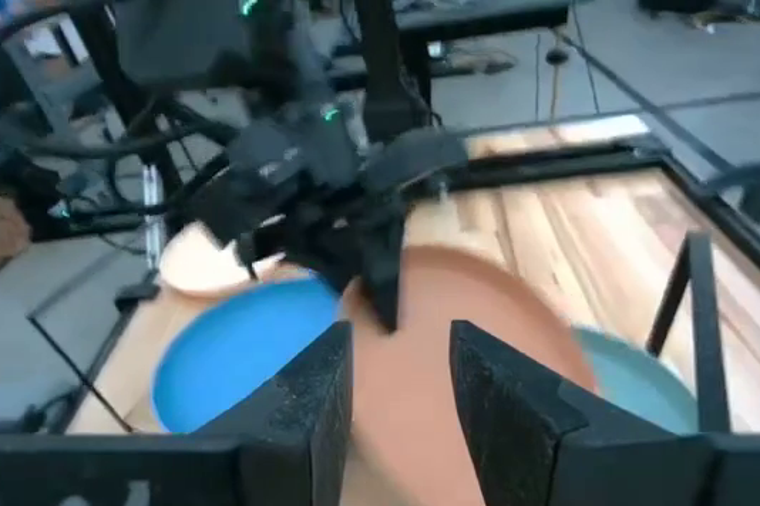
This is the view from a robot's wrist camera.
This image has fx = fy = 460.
[request] A hand reaching in from which edge of the photo is more likely to knock the light blue plate located at (241,341), left or right?
1) right 2) left
[reply] 2)
[request] To keep the part of the light blue plate located at (241,341) in view, which half of the photo should you cover, the left or right?
1) right 2) left
[reply] 1)
